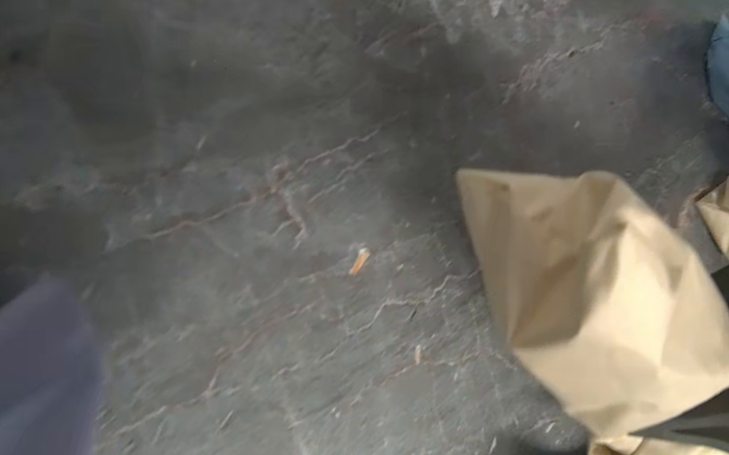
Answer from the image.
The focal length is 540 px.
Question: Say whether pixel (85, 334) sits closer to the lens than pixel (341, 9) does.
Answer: Yes.

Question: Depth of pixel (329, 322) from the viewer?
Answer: Depth: 17.1 cm.

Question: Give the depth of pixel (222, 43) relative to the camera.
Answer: Its depth is about 15.4 cm.

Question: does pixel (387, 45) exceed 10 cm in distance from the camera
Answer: Yes.

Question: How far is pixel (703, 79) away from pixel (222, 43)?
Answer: Around 26.4 cm, point to point.

